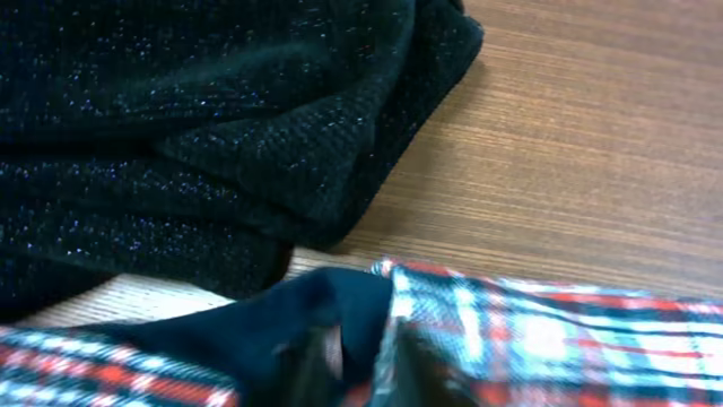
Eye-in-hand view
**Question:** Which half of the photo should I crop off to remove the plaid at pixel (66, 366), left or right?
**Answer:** Left.

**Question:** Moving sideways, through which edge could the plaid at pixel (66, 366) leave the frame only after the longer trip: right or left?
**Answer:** Right.

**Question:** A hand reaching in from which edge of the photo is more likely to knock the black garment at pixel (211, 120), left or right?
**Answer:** Left.

